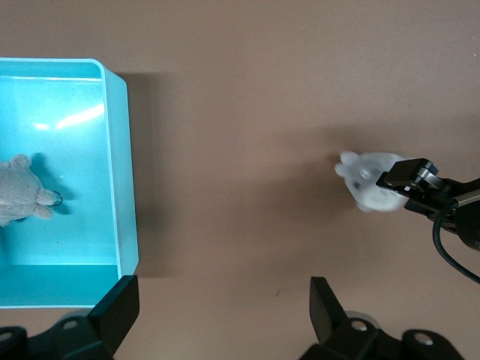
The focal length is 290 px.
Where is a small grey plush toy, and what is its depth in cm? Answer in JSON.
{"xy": [24, 196], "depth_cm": 40.6}
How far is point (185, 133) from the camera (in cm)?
44.5
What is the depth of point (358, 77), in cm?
43.9
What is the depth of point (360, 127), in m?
0.457
